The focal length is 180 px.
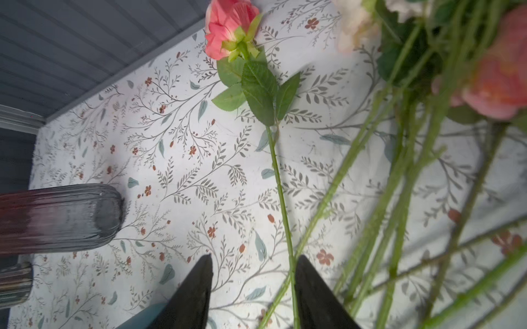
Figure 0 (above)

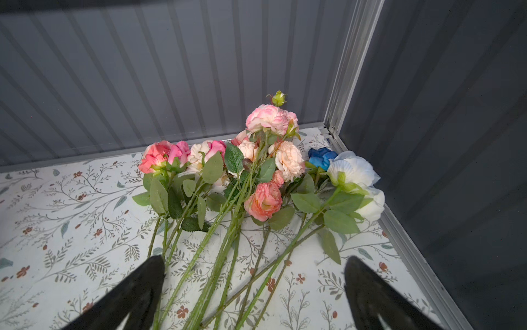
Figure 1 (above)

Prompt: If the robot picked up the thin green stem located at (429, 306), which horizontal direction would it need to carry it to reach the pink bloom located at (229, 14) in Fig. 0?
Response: left

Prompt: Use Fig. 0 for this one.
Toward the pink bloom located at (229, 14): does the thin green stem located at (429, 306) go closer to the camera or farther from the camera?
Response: farther

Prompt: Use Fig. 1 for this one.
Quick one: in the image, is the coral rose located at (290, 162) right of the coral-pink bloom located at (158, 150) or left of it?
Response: right

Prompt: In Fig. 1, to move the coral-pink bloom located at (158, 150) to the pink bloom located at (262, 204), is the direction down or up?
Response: down

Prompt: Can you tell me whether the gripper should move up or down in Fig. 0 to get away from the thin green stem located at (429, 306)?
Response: up

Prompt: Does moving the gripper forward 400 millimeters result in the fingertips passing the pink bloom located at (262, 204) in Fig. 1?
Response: Yes.

